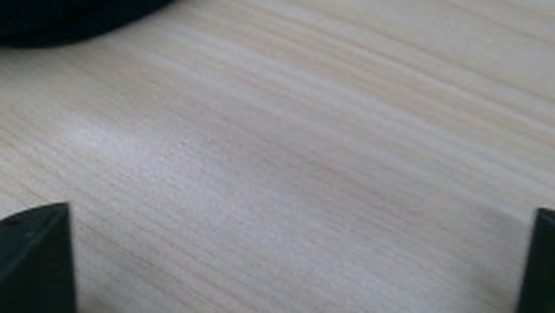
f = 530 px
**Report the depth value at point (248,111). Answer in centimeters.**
About 12.7 cm.

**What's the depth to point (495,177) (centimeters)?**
About 12.2 cm.

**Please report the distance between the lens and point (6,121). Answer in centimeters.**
About 12.1 cm.

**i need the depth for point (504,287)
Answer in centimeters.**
About 10.9 cm.

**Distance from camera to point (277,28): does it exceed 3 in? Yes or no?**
Yes.

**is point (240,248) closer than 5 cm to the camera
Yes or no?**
No.

